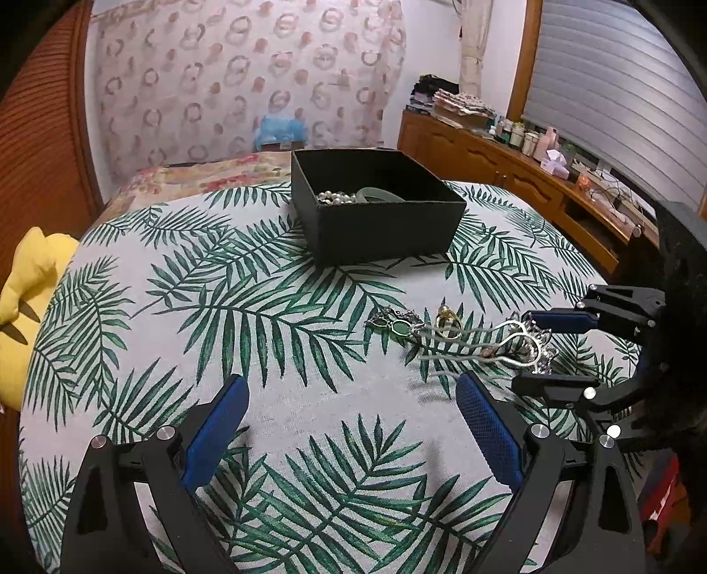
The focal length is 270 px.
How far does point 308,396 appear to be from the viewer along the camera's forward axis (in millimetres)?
142

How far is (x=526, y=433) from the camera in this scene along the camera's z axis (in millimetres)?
66

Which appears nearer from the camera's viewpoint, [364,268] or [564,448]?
[564,448]

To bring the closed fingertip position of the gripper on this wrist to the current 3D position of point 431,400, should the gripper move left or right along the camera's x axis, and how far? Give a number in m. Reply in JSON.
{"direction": "right", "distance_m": 0.046}

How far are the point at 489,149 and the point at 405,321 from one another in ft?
5.07

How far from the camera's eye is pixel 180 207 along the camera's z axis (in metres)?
0.26

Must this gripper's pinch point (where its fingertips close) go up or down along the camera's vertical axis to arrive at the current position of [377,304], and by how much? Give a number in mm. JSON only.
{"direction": "up", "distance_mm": 32}

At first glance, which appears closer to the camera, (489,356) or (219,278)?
(489,356)

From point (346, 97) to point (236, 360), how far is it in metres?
2.13

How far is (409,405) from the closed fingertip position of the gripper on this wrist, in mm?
43

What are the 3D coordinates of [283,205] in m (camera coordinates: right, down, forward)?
(-0.075, -0.102, 0.273)

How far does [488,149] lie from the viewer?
48.57 inches

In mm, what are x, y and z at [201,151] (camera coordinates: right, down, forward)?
(-1098, -1080, 1530)

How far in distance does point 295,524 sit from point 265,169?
4.100 ft

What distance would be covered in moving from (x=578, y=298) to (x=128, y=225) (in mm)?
536

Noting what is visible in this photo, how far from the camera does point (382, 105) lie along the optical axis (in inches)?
67.99

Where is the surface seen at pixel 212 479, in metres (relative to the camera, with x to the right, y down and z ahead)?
(-0.070, 0.089, 0.101)

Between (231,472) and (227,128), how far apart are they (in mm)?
2082

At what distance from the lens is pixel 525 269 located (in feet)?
0.83

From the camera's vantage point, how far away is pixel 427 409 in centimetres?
14.4

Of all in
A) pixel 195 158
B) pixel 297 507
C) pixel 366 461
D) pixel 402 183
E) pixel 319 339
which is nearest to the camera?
pixel 297 507

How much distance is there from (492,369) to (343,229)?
144mm

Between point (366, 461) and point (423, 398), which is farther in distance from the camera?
point (423, 398)

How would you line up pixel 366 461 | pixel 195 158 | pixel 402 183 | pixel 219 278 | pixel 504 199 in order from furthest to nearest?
pixel 195 158 → pixel 504 199 → pixel 402 183 → pixel 219 278 → pixel 366 461

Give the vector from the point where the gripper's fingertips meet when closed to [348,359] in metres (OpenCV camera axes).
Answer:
(-0.003, 0.001, 0.030)

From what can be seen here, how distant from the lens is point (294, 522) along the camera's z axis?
0.10m

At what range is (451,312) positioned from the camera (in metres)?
0.18
